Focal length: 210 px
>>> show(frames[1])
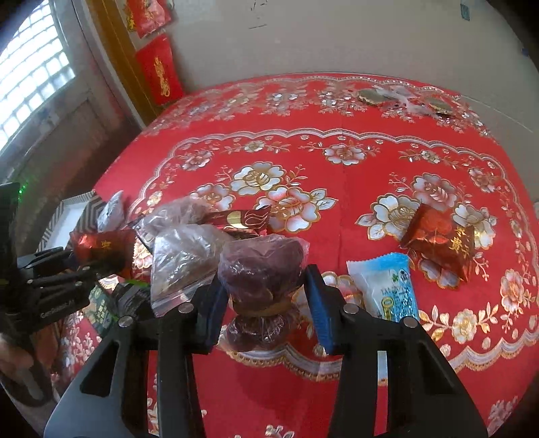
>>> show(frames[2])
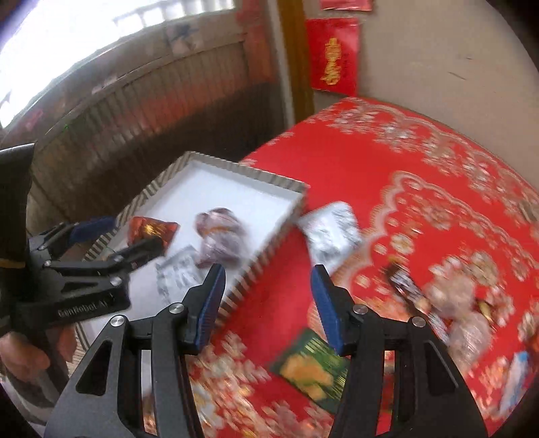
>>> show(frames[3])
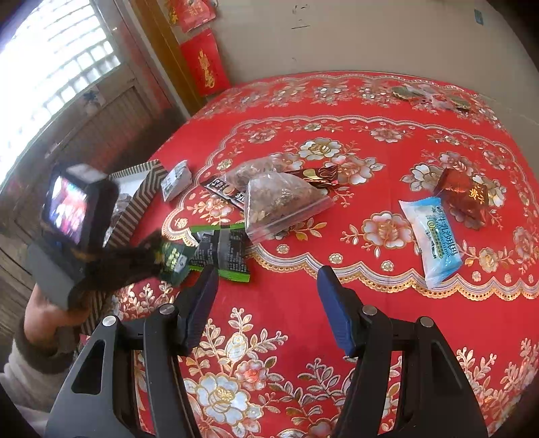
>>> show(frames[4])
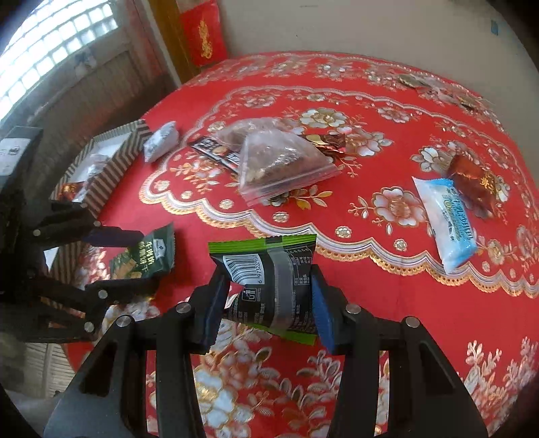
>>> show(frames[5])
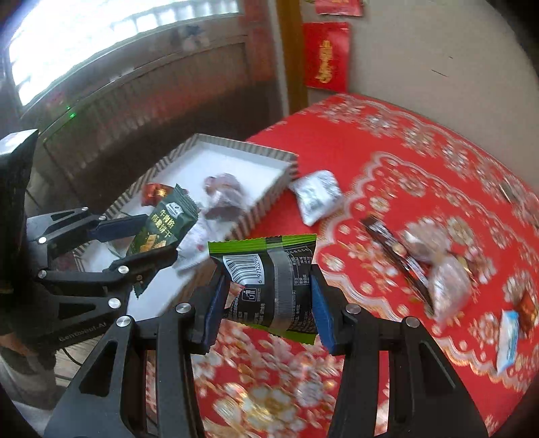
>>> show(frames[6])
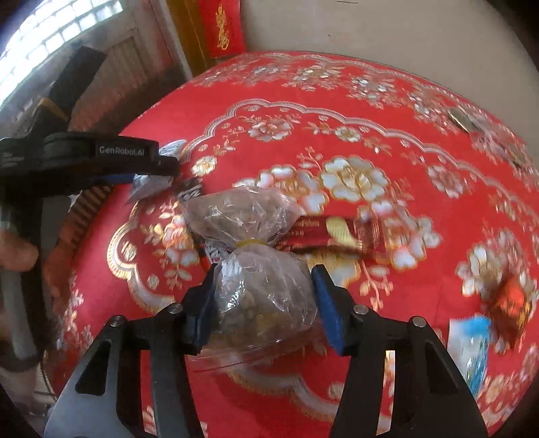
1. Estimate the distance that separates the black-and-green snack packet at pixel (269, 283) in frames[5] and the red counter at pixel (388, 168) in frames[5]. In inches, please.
About 11.9 inches
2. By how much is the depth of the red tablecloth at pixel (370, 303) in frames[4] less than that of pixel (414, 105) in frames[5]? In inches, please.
12.3 inches
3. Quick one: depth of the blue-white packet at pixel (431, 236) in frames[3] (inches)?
About 5.2 inches
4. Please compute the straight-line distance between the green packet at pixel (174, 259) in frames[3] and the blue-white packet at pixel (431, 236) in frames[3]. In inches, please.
About 10.0 inches
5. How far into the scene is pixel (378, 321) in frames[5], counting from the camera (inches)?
About 2.8 inches
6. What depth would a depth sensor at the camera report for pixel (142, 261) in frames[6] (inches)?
About 6.0 inches
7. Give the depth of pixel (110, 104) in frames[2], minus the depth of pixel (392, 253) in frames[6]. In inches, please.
5.8 inches
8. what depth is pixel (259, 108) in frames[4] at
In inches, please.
About 10.6 inches
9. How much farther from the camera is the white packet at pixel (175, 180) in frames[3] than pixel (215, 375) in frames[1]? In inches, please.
6.7 inches
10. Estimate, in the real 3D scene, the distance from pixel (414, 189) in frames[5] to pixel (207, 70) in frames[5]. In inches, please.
About 21.7 inches
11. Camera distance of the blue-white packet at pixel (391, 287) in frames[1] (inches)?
About 4.4 inches
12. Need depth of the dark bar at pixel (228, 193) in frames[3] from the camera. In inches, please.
About 9.8 inches
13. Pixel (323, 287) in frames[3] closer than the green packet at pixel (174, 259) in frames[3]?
Yes
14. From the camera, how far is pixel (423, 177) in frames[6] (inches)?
About 6.1 inches
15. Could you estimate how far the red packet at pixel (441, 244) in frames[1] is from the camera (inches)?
About 4.5 inches
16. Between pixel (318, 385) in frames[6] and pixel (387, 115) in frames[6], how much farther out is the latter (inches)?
About 4.6 inches
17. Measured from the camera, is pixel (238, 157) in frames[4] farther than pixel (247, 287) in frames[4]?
Yes
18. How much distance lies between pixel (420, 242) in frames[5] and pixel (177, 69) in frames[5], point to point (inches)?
About 22.9 inches
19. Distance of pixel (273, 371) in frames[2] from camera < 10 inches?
Yes
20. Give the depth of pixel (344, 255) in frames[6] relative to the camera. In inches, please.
About 5.2 inches
